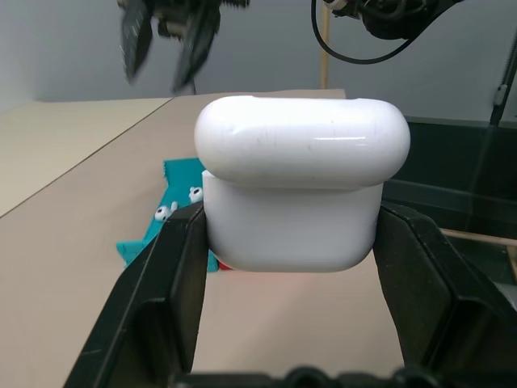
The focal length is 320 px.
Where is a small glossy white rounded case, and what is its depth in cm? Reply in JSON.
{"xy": [299, 167], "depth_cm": 7.0}
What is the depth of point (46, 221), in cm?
32.0
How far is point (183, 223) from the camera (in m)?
0.080
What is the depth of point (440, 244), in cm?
6.8
